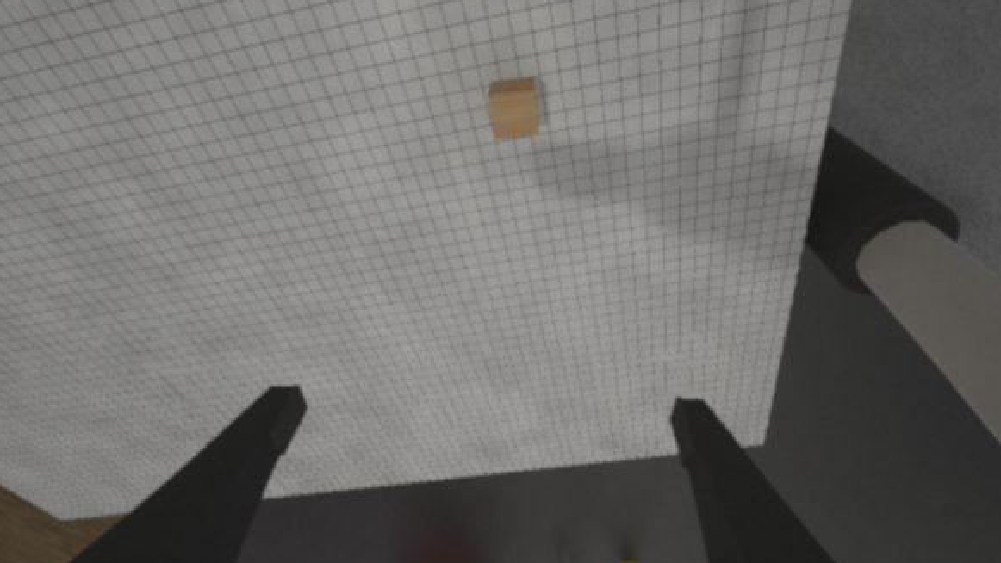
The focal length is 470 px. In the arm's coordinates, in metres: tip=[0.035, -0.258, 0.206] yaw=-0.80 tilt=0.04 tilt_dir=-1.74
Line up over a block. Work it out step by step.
Block: at (514, 107)
Going straight down, the gripper lands at: (511, 126)
Error right in the picture ≈ 0.002 m
Error up in the picture ≈ 0.012 m
Picture right, in the arm's axes = (cos(yaw), sin(yaw)) = (cos(-0.80), sin(-0.80)) = (0.697, -0.717)
Picture up, in the arm's axes = (-sin(yaw), cos(yaw)) = (0.717, 0.697)
Move = error right × picture right + error up × picture up = 0.002 × (0.697, -0.717) + 0.012 × (0.717, 0.697) = (0.010, 0.007) m
Goal = tip + move = (0.035, -0.258) + (0.010, 0.007) = (0.045, -0.251) m
Distance to move = √(0.010² + 0.007²) = 0.012 m
Lined up before moving (within 0.02 m)? 0.012 < 0.02, so yes
